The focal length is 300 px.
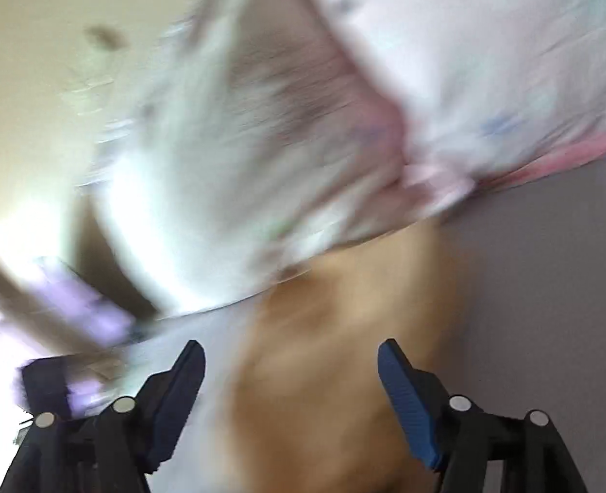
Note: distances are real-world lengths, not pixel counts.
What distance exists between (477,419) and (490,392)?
118mm

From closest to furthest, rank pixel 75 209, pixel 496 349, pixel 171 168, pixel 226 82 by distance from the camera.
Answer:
pixel 496 349
pixel 226 82
pixel 171 168
pixel 75 209

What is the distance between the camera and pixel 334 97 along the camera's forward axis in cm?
25.4

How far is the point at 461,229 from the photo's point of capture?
258mm

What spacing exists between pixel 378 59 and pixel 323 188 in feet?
0.463

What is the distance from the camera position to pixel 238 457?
0.675 feet

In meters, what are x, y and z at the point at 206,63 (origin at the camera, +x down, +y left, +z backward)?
(-0.189, 0.096, -0.253)

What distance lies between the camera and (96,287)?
0.819 metres

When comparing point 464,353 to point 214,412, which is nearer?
point 464,353

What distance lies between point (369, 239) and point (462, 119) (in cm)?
14.9

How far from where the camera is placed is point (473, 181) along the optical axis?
0.242 meters

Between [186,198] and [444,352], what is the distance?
1.051 ft

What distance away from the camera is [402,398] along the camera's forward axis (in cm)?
9.2

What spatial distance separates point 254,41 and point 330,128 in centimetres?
11.4

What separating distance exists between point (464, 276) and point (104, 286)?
100.0cm

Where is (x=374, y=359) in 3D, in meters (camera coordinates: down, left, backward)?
(0.076, -0.049, -0.190)

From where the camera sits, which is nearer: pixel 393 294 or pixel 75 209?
pixel 393 294

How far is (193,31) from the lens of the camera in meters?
0.244

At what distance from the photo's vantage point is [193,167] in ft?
1.038

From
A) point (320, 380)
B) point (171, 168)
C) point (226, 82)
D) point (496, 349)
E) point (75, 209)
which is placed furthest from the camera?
point (75, 209)

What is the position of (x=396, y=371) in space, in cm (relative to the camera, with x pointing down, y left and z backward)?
(4.7, -3.6, -10.3)

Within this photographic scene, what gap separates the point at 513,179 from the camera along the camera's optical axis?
0.230m

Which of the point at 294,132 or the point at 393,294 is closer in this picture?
the point at 393,294
